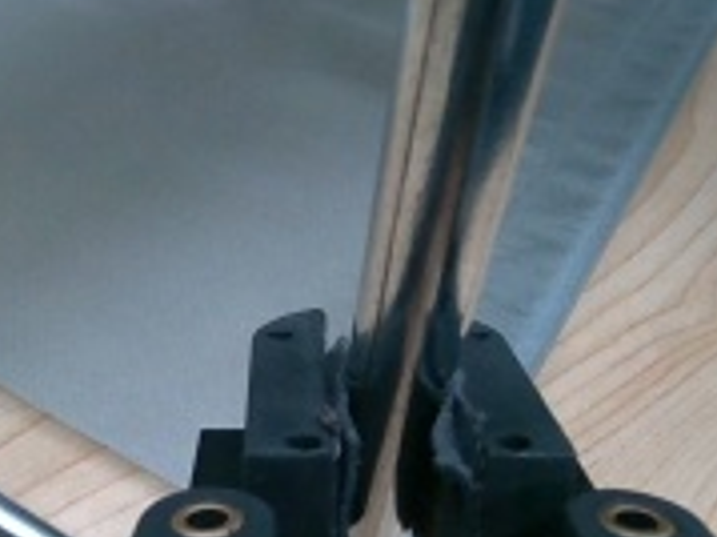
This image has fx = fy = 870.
I need to know: is point (438, 6) over 9.5 cm from the camera? no
I need to know: is point (510, 498) over 4 cm from the camera? yes
I need to know: is point (134, 234) over 10 cm from the camera? yes
